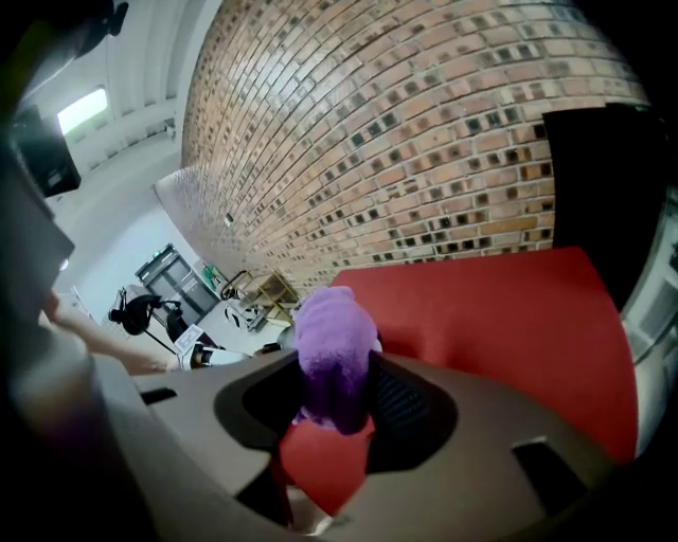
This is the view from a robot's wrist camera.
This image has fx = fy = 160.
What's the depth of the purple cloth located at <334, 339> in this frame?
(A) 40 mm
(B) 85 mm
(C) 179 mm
B

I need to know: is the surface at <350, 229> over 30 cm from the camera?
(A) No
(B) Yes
B

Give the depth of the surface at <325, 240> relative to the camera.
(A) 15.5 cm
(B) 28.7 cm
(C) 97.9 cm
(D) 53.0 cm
C

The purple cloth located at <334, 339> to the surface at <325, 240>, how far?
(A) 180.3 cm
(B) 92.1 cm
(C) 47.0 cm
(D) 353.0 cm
B

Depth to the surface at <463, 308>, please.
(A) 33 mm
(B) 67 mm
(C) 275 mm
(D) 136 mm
C

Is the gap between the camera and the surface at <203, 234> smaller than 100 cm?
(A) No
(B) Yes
A

